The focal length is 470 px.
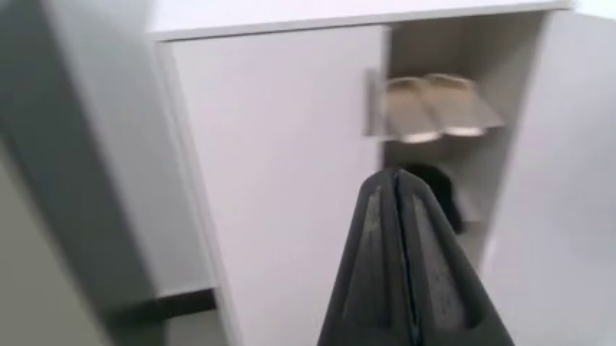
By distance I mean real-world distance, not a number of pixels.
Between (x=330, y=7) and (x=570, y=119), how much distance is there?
0.345m

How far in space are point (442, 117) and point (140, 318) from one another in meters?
0.656

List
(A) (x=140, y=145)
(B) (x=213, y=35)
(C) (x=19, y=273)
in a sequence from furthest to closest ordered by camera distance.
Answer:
(A) (x=140, y=145) → (C) (x=19, y=273) → (B) (x=213, y=35)

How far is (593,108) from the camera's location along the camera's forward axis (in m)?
0.579

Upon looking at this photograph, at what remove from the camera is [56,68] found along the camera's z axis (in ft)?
2.335

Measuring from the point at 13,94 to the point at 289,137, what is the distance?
0.306 m

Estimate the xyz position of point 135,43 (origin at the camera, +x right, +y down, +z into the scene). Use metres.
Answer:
(-0.259, -0.194, 0.764)

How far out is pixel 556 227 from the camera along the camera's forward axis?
2.276ft

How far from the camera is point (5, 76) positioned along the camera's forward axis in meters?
0.560

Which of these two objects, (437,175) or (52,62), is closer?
(52,62)

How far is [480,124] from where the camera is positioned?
69.9 centimetres

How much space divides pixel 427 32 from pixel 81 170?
0.599m

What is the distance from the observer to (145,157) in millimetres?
878

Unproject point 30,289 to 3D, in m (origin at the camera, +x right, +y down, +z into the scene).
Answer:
(-0.362, 0.154, 0.653)

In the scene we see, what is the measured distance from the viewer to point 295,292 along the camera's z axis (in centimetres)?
74.6

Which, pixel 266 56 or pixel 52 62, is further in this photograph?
pixel 52 62

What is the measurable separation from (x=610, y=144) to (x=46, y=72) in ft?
2.447

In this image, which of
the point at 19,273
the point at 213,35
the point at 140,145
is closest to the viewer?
the point at 213,35

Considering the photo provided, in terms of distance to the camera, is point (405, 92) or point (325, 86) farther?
point (405, 92)

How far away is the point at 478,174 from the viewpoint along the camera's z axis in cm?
81.8

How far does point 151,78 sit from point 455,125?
481mm

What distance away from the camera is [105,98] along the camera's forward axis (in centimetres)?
80.8

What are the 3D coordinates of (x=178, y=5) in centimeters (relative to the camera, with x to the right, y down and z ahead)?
(-14.1, -18.4, 55.6)
